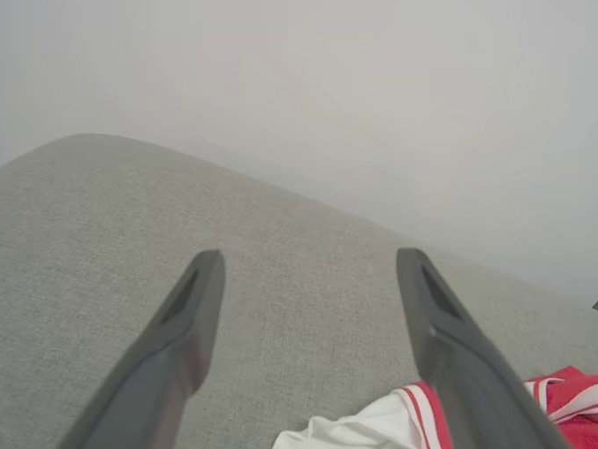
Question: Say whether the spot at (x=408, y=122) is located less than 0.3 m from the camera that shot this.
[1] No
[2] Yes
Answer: [1] No

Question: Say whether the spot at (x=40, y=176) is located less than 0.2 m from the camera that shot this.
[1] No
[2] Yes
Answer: [1] No

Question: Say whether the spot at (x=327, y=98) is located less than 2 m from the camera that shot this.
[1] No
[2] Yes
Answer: [2] Yes

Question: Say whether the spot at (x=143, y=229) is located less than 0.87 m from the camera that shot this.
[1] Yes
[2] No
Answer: [1] Yes

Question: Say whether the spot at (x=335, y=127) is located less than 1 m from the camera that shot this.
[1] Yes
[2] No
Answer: [1] Yes

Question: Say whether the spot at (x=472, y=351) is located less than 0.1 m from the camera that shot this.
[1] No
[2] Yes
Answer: [2] Yes

